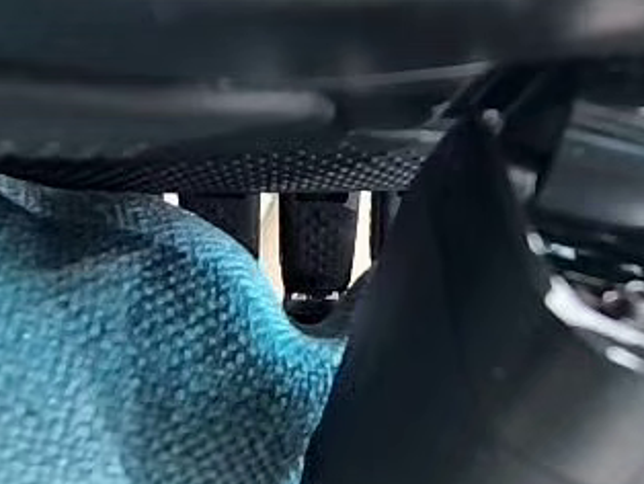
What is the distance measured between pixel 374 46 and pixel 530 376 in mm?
33

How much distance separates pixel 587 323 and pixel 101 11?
50mm

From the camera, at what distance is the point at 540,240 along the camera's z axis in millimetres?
62

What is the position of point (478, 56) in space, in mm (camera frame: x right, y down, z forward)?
(14, -16, 56)

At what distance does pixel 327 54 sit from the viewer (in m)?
0.06

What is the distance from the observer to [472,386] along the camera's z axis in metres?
0.06

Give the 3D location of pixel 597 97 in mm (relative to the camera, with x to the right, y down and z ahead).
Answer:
(26, -14, 62)

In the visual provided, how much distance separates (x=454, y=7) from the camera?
0.05m

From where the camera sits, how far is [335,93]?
0.06 m

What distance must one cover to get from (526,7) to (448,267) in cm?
2.5

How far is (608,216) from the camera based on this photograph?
2.63 inches

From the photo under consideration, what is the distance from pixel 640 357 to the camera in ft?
0.18

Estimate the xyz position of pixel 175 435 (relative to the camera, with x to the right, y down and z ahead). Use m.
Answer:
(-0.018, 0.024, 0.074)

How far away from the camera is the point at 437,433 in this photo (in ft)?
0.22

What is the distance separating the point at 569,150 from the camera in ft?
0.21
